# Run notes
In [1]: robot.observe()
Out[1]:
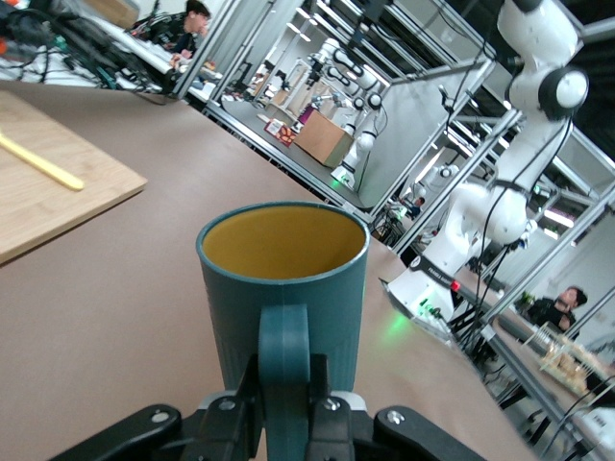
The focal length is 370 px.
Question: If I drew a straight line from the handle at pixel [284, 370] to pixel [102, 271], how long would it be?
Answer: approx. 34.6 cm

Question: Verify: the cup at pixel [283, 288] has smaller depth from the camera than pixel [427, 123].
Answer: yes

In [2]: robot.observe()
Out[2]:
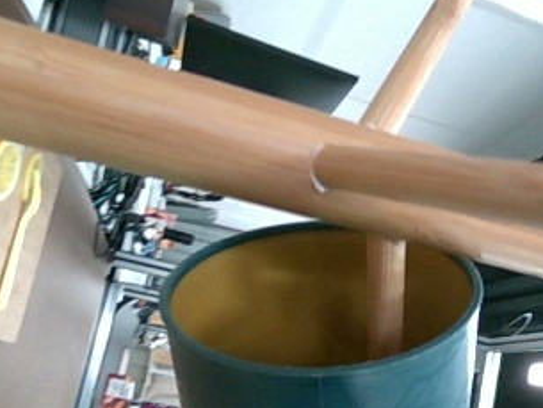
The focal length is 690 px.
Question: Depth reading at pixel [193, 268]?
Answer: approx. 17.8 cm

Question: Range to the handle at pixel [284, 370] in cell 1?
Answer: approx. 12.5 cm

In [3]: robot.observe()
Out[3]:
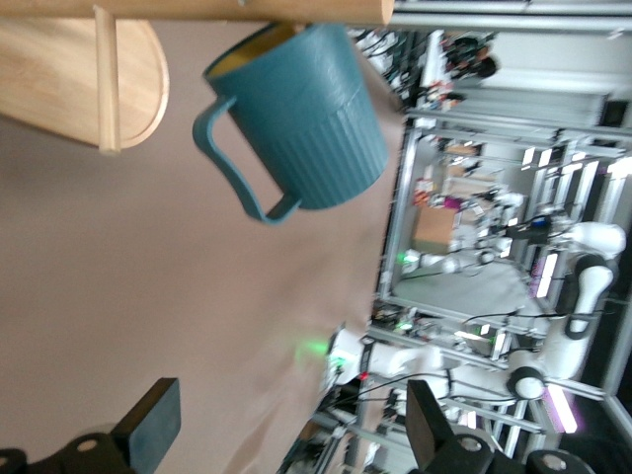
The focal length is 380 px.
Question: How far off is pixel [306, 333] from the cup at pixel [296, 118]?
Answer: approx. 99.1 cm

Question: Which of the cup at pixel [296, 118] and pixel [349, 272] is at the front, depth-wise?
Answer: the cup at pixel [296, 118]

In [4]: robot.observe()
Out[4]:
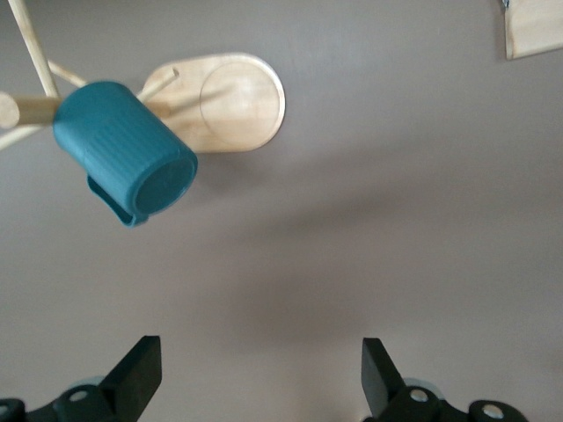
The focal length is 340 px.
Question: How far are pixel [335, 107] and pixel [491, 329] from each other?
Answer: approx. 47.1 cm

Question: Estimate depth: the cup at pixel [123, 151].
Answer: approx. 26.4 cm

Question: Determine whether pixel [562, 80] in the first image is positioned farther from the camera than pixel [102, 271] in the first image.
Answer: yes

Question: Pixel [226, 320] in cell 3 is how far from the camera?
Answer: approx. 66.5 cm

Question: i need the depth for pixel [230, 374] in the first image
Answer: approx. 17.4 cm

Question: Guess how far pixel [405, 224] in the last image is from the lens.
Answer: approx. 54.7 cm

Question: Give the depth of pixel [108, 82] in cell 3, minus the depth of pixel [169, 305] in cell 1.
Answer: -22.0 cm

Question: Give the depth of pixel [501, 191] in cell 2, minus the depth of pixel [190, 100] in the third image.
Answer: -35.1 cm

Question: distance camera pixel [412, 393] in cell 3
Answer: approx. 13.8 cm

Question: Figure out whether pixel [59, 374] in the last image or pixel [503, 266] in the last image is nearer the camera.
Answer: pixel [503, 266] in the last image

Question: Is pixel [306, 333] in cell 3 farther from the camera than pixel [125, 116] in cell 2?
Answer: yes

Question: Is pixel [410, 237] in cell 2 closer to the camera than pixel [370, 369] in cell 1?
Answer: yes

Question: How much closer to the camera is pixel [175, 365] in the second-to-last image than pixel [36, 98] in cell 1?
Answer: 9.8 cm

